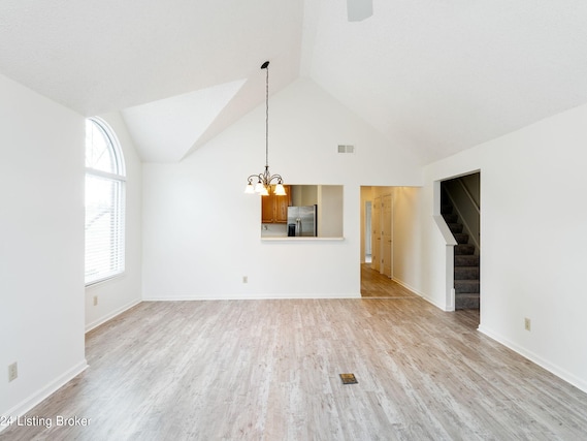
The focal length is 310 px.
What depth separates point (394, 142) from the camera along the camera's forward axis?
217 inches

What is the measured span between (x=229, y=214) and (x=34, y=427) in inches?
145

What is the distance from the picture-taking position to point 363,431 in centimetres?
202

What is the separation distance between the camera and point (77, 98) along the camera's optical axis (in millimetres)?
2673

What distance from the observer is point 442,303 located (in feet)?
15.8

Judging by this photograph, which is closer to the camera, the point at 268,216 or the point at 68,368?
the point at 68,368

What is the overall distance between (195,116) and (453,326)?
4489 mm

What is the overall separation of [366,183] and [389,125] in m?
1.05

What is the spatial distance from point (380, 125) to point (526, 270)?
123 inches

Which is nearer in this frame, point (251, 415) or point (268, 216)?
point (251, 415)

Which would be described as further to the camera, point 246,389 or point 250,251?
point 250,251

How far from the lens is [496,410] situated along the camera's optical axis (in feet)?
7.24

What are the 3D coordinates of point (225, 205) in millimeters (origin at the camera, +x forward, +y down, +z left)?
(5452, -265, 1162)

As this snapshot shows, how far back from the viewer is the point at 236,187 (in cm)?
545

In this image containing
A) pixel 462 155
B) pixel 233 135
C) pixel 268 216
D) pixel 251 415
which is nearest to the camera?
pixel 251 415

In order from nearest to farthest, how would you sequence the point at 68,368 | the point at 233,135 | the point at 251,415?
the point at 251,415 → the point at 68,368 → the point at 233,135

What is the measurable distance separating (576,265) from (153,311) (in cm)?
510

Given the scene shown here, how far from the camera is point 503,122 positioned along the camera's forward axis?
128 inches

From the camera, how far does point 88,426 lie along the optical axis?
2130 mm

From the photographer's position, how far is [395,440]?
193cm

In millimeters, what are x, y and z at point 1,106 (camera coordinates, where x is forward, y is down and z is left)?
(2126, -740, 1899)

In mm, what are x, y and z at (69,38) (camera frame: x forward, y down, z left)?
(2103, -1180, 1452)

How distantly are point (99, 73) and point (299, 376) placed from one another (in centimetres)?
298
